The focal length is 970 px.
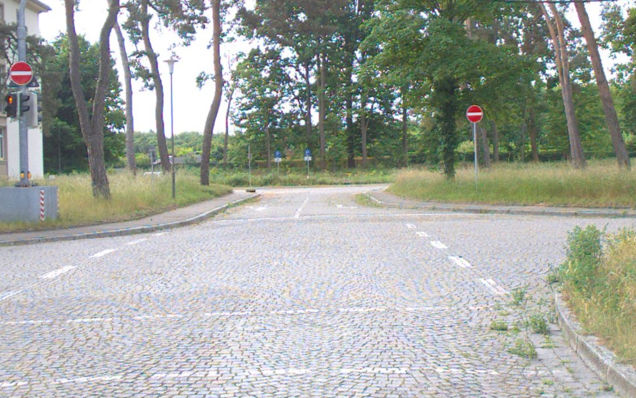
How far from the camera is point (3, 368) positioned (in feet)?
26.2

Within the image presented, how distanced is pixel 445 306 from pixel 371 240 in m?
9.16

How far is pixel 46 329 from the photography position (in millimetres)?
9821

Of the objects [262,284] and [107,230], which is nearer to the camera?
[262,284]

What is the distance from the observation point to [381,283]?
40.9 feet

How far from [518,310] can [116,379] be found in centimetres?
453

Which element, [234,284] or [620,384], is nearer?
[620,384]

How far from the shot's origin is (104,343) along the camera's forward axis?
29.2 feet

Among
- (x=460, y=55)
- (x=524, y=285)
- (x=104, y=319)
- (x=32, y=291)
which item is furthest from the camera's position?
(x=460, y=55)

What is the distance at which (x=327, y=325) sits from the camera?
942 centimetres

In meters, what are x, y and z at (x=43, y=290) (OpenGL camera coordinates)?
(-3.63, -1.14, -13.10)

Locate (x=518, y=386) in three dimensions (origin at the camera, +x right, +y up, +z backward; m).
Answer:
(1.41, -1.25, -6.84)

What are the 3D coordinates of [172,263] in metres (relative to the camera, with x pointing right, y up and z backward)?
(-2.39, -1.00, -16.20)

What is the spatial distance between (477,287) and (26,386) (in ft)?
20.3

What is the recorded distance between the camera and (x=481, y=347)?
8.23 meters

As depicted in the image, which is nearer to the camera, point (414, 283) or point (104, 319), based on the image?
point (104, 319)

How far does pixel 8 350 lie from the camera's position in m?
8.76

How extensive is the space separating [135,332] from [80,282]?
15.4 ft

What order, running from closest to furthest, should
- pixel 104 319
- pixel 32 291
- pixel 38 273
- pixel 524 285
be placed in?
pixel 104 319
pixel 524 285
pixel 32 291
pixel 38 273

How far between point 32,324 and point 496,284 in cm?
551

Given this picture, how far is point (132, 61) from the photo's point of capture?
154 ft

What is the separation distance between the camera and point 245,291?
12001 millimetres

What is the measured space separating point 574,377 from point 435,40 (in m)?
30.1
